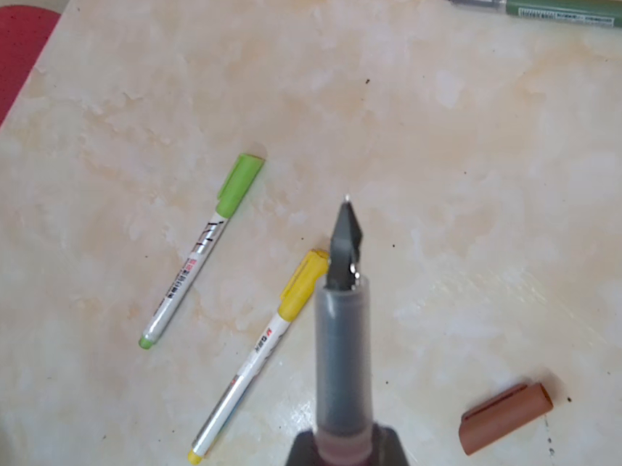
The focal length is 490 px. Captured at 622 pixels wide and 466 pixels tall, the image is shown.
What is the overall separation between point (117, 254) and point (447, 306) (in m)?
0.253

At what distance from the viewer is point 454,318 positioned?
0.769ft

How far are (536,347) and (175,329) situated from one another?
22.4cm

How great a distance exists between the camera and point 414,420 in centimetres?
24.1

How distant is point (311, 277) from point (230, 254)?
2.75 inches

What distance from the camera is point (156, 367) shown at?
1.119 feet

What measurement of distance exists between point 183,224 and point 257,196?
6.5 cm

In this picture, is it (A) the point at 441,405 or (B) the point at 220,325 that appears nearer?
(A) the point at 441,405

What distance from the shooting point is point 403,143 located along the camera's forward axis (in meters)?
0.258

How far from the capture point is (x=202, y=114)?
34.7cm

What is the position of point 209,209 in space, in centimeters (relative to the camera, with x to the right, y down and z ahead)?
(-6.6, -1.7, 33.1)

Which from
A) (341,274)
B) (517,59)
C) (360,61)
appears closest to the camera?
(341,274)

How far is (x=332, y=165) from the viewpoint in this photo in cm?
28.2

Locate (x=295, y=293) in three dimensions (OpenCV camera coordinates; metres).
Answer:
(-0.007, 0.030, 0.275)

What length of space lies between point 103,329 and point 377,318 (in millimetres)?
221

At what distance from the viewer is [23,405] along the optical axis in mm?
417

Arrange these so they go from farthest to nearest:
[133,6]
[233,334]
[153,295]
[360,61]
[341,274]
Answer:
[133,6] > [153,295] > [233,334] > [360,61] > [341,274]

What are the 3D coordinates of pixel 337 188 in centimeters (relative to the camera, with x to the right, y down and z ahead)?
(1.6, -2.5, 27.9)

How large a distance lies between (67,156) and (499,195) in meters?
0.364

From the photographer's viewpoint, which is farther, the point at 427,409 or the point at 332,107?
the point at 332,107

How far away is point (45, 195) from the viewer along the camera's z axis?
0.440 m

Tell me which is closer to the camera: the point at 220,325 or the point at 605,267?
the point at 605,267

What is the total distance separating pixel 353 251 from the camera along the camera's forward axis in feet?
0.290
